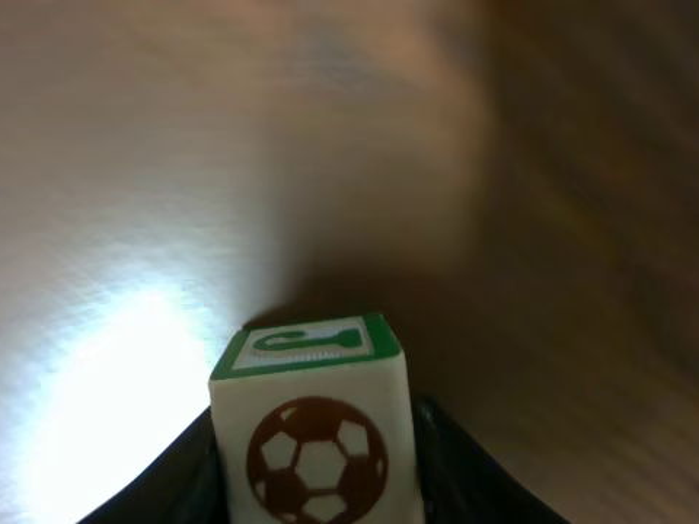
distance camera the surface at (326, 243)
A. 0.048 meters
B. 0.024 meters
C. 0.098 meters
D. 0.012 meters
C. 0.098 meters
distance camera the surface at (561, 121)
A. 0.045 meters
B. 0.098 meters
B. 0.098 meters
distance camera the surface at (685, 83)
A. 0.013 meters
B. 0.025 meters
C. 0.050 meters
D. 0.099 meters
D. 0.099 meters
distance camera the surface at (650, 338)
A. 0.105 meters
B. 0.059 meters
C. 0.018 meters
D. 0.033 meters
A. 0.105 meters
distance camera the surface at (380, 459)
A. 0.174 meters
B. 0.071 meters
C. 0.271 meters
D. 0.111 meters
B. 0.071 meters
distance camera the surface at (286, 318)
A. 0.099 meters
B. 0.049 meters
A. 0.099 meters
